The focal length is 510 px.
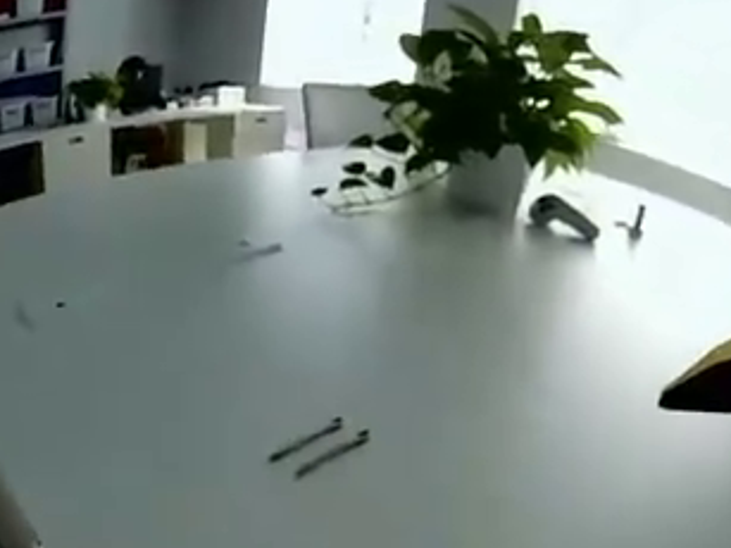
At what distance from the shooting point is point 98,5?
4072 mm

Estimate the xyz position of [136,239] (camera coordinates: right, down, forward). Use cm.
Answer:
(-28.1, -5.4, 58.2)

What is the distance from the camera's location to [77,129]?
7.740 feet

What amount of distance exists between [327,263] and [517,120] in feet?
1.323

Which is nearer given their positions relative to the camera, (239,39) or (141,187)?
(141,187)

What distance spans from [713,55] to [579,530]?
7.995 feet

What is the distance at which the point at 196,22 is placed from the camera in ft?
15.317

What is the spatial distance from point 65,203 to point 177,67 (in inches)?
197.30

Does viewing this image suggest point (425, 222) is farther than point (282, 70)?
No

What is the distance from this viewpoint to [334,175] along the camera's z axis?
3.314 feet

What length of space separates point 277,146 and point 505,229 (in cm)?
271.0

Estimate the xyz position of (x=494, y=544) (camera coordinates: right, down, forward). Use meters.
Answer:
(0.063, 0.128, 0.211)

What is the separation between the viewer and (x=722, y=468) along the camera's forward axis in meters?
0.274

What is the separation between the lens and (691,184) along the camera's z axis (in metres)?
1.959

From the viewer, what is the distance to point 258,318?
16.07 inches

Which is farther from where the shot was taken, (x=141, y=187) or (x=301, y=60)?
(x=301, y=60)

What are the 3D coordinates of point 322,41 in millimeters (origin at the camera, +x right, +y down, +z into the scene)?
(-324, -1794, 3553)

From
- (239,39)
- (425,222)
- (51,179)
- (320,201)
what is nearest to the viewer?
(425,222)

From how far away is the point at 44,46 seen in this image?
3745 millimetres

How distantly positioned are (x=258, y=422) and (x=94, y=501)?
10.9 centimetres

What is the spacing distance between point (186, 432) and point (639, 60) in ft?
8.314

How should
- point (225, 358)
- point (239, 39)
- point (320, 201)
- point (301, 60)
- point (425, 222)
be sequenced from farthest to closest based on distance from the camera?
point (239, 39)
point (301, 60)
point (320, 201)
point (425, 222)
point (225, 358)

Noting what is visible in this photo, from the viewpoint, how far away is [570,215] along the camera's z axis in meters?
0.791
